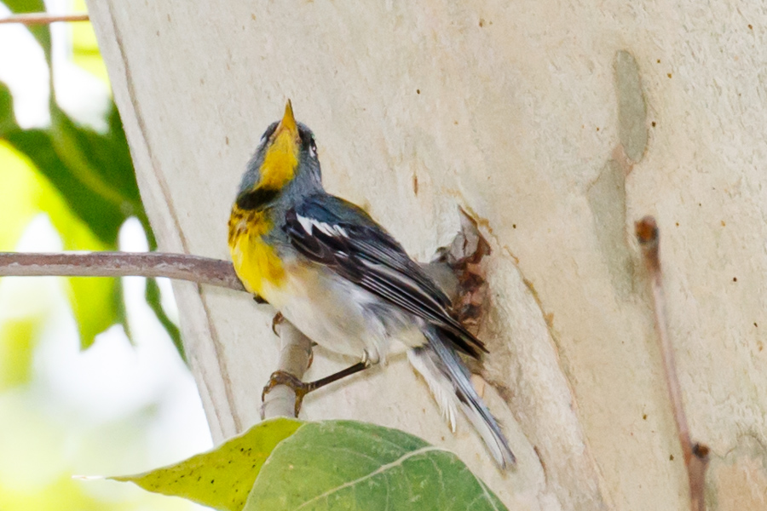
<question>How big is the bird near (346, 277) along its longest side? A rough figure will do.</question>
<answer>Approximately 10 centimetres.</answer>
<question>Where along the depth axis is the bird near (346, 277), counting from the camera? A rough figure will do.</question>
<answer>Approximately 33 centimetres.</answer>
